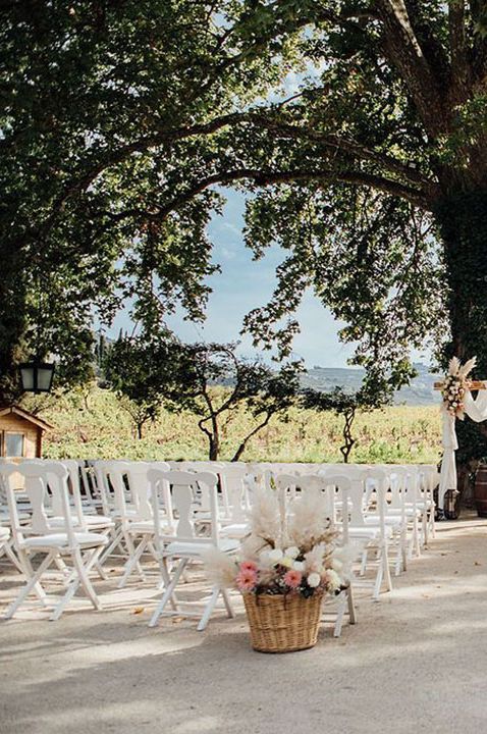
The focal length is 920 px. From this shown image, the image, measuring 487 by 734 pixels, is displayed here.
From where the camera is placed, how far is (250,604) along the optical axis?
211 inches

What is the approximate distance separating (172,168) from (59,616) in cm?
1133

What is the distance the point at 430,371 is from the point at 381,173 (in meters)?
3.74

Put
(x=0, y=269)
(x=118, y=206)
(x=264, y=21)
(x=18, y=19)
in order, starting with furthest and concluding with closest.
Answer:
(x=118, y=206), (x=0, y=269), (x=18, y=19), (x=264, y=21)

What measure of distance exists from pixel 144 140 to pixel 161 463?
7.23 m

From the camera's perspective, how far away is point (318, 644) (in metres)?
5.50

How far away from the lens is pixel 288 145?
48.2ft

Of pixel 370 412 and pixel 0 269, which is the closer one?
pixel 0 269

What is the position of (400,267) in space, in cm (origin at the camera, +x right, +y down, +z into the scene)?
(296, -187, 1738)

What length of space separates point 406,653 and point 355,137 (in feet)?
37.8

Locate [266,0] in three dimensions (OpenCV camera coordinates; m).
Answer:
(0.28, -4.47, 11.28)

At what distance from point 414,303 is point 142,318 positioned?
192 inches

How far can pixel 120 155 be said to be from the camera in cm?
1387

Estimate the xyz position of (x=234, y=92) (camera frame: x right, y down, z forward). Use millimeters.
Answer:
(-144, -4568, 15375)

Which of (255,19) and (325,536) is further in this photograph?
(255,19)

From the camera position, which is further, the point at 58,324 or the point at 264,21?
the point at 58,324

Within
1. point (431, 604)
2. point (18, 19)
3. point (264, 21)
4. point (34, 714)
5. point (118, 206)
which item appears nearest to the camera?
point (34, 714)

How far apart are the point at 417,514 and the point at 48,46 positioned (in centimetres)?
712

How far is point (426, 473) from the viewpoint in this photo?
1048 cm

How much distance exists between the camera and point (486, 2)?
9500 mm

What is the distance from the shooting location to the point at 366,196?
1705 cm

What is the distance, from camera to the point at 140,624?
6.21 meters

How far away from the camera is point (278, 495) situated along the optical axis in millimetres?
6105
